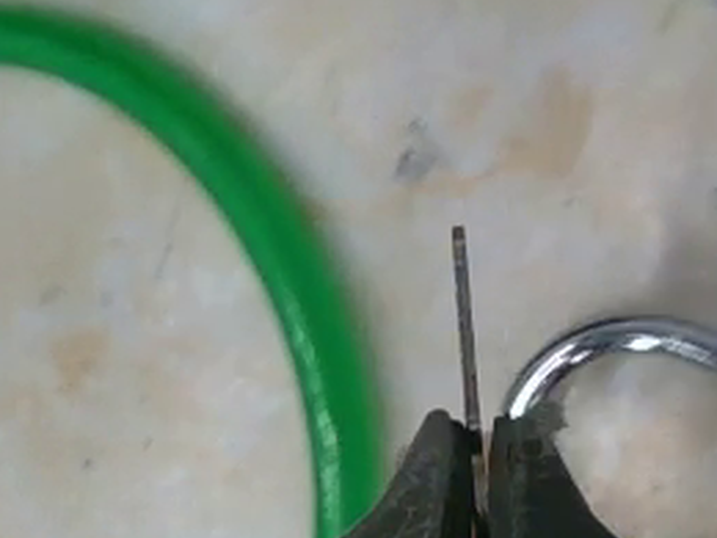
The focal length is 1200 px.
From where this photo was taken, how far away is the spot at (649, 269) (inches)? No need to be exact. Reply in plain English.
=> It's 8 inches away.
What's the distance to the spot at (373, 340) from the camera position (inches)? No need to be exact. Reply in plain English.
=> That's 9 inches.
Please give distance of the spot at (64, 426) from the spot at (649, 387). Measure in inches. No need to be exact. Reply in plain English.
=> Straight line: 5 inches.
